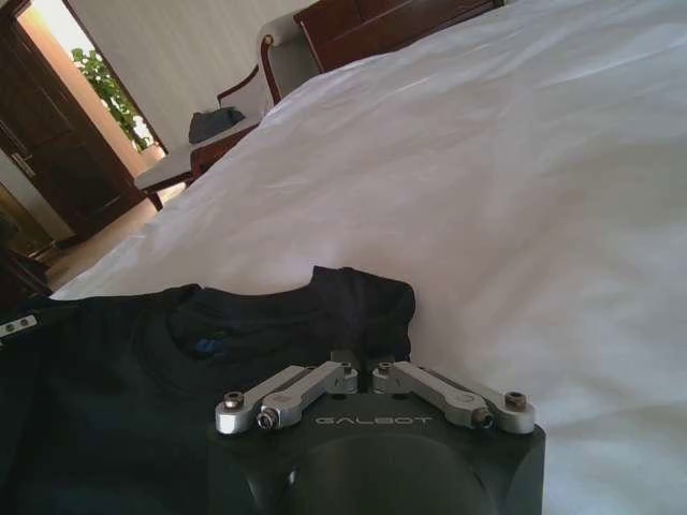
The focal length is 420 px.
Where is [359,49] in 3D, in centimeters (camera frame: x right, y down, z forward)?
(12.6, -131.4, 259.9)

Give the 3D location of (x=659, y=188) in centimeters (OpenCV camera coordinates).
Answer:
(18.0, -4.1, 23.3)

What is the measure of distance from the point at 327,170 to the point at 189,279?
0.214 metres

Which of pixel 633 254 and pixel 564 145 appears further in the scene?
pixel 564 145

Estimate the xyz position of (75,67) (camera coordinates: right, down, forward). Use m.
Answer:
(-2.721, -2.009, 4.303)

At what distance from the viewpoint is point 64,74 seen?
13.902 ft

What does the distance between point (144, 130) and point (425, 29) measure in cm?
358.9

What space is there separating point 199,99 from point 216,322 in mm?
3932

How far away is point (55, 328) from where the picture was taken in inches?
13.31

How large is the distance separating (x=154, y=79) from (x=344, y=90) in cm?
355.9

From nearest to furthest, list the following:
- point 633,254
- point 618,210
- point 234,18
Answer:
point 633,254 → point 618,210 → point 234,18

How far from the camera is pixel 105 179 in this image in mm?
4534

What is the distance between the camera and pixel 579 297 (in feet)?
0.673

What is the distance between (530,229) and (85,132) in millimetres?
5163

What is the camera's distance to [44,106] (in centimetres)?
411.4

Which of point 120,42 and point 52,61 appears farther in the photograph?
point 52,61

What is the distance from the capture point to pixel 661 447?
14.6 centimetres

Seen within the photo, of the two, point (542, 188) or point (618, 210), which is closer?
point (618, 210)

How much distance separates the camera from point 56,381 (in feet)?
1.003

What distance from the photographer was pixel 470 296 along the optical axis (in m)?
0.240

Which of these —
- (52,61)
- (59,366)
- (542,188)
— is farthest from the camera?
(52,61)

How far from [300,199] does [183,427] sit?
0.292 meters

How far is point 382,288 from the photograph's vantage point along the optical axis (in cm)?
25.4
